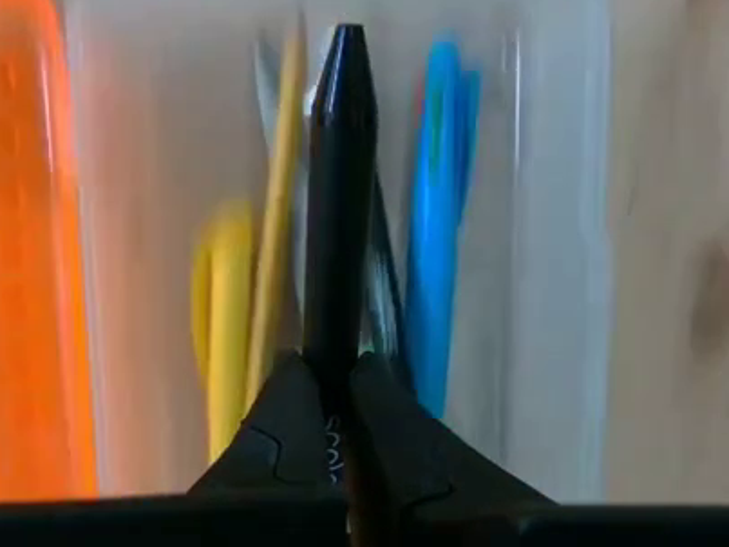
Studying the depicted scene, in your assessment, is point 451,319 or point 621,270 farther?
point 621,270

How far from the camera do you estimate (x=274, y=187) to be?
6.48 inches

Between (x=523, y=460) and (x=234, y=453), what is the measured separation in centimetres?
15.0

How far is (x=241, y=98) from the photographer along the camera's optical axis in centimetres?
16.9

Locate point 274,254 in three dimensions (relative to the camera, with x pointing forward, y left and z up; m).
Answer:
(0.165, 0.026, 0.005)

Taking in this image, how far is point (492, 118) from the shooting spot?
18.0cm

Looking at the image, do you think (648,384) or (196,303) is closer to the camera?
(196,303)

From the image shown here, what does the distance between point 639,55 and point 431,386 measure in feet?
0.392

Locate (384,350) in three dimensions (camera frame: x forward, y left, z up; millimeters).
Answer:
(169, -5, -22)

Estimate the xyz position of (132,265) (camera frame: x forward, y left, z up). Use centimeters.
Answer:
(16.8, 6.9, 0.2)

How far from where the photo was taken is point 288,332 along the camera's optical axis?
17.2 cm

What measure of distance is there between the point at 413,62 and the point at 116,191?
0.309ft

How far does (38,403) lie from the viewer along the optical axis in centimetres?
16.7

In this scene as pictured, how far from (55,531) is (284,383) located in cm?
5.8

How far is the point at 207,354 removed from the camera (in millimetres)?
171

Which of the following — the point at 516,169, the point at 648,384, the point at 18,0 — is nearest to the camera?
the point at 18,0

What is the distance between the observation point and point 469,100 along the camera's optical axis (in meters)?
0.174

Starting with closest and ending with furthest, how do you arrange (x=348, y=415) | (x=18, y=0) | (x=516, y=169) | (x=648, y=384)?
1. (x=348, y=415)
2. (x=18, y=0)
3. (x=516, y=169)
4. (x=648, y=384)

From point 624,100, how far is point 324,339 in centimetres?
14.3

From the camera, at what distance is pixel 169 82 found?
0.542ft

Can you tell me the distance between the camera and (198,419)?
6.99 inches

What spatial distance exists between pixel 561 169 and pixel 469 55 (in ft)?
0.148

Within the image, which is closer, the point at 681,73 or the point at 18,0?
the point at 18,0
